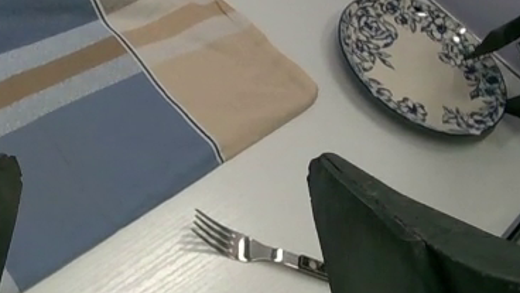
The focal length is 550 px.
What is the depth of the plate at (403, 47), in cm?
62.6
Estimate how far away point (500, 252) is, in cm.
7.8
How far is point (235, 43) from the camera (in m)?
0.61
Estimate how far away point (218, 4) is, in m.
0.64
